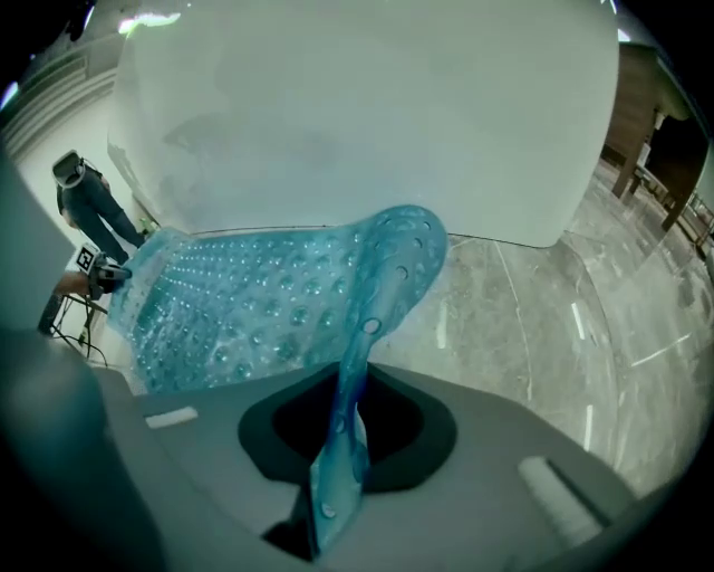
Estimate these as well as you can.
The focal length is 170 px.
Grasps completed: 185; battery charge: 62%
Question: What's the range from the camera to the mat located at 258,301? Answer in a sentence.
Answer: In camera coordinates, the mat located at 258,301 has a depth of 0.259 m.

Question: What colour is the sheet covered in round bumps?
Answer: It is a see-through blue.

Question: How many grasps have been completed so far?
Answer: 185 grasps

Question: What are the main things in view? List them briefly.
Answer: A bumpy mat, a large white surface, a person, a shiny floor, a gripper

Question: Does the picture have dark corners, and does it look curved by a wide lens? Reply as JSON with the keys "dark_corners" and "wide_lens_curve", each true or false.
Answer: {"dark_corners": true, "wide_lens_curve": true}

